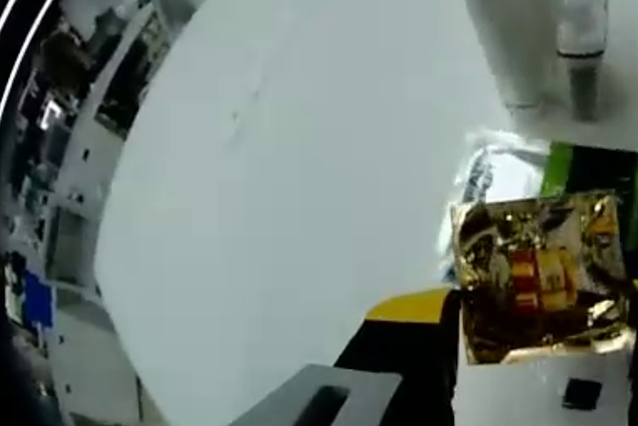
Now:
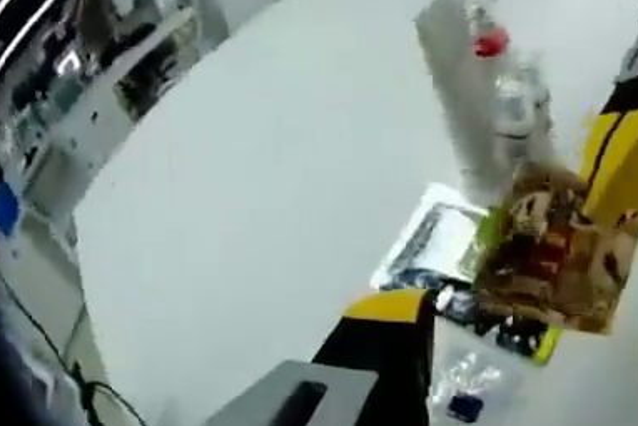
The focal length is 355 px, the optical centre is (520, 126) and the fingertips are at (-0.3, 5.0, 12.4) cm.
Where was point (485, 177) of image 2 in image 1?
[541, 109]
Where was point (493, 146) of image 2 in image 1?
[552, 68]
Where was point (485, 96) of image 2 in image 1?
[532, 4]
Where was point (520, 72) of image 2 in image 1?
out of view
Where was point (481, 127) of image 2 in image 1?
[532, 45]
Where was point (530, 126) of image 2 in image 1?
[601, 39]
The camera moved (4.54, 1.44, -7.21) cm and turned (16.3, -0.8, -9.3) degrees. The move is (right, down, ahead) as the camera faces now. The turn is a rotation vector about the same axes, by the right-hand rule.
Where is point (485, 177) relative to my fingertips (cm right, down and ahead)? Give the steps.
In image 1: (541, 109)
Lens distortion: small
Corrected for the turn = (541, 109) rotated by (-16.3, 0.8, 9.3) degrees = (541, 215)
Parallax in x = 541 − 485 = 56 px
Pixels from centre = 541 − 520 = 21 px
Depth = (focal length × move right − pixels from centre × move ahead) ÷ parallax = (355 × 4.54 − 21 × (-7.21)) ÷ 56 = (1611.7 − (-151.41)) ÷ 56 = 1763.11 ÷ 56 = 31.5 cm
Right of the camera = (x − centre x) × depth ÷ focal length = (485 − 520) × 31.5 ÷ 355 = -3.1 cm
Down from the camera = (y − centre y) × depth ÷ focal length = (177 − 126) × 31.5 ÷ 355 = 4.5 cm
Offset = (right, down, depth) − fingertips = (-3.1, 4.5, 31.5) − (-0.3, 5.0, 12.4) = (-2.8, -0.5, 19.1) cm
Is that point where the fingertips would close? no
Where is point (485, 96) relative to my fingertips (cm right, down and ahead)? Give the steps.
In image 1: (532, 4)
Lens distortion: small
Corrected for the turn = (532, 4) rotated by (-16.3, 0.8, 9.3) degrees = (547, 113)
Parallax in x = 547 − 485 = 62 px
Pixels from centre = 547 − 520 = 27 px
Depth = (focal length × move right − pixels from centre × move ahead) ÷ parallax = (355 × 4.54 − 27 × (-7.21)) ÷ 62 = (1611.7 − (-194.67)) ÷ 62 = 1806.37 ÷ 62 = 29.1 cm
Right of the camera = (x − centre x) × depth ÷ focal length = (485 − 520) × 29.1 ÷ 355 = -2.9 cm
Down from the camera = (y − centre y) × depth ÷ focal length = (96 − 126) × 29.1 ÷ 355 = -2.5 cm
Offset = (right, down, depth) − fingertips = (-2.9, -2.5, 29.1) − (-0.3, 5.0, 12.4) = (-2.6, -7.5, 16.7) cm
Is that point where the fingertips would close? no
